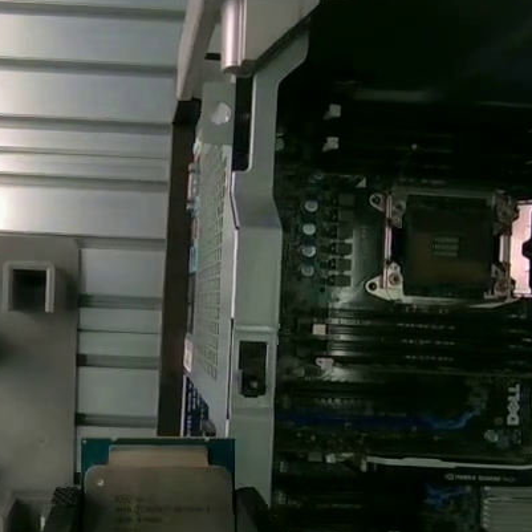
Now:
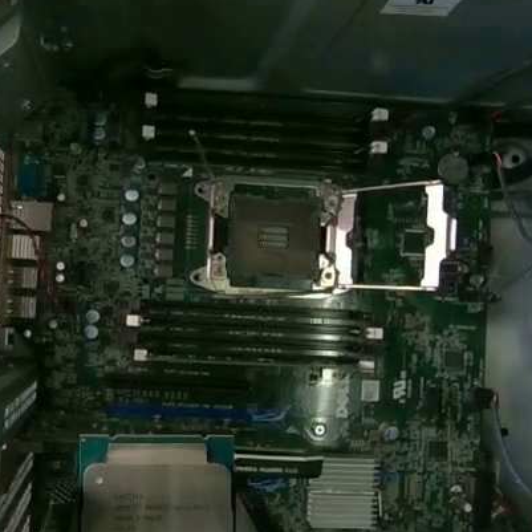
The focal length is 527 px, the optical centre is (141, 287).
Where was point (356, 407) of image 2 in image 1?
[527, 415]
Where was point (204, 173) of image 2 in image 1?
[378, 183]
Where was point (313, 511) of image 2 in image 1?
[491, 518]
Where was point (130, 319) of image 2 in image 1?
[316, 328]
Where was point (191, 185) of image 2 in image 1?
[366, 195]
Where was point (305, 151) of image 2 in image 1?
[477, 162]
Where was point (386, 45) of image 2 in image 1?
out of view
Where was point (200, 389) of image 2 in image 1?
[376, 397]
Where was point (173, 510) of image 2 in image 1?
moved
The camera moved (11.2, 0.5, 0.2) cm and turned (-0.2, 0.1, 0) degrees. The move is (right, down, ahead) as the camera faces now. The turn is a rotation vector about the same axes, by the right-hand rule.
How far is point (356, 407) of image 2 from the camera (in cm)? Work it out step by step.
Match in image 1: (527, 415)
Lens distortion: too large to triangulate
Estimated depth ~ 33.4 cm
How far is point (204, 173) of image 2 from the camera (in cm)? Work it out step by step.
Match in image 1: (378, 183)
Lens distortion: small
Corrected for the turn = (378, 183) rotated by (0.2, -0.1, 0) degrees = (377, 181)
Disparity in x = 377 - 204 = 173 px
Pixels from centre = 377 - 141 = 236 px
Depth = (focal length * move right - pixels from centre * move ahead) / disparity = (527 * 11.2 - 236 * 0.2) / 173 = (5902.4 - 47.2) / 173 = 5855.2 / 173 = 33.8 cm
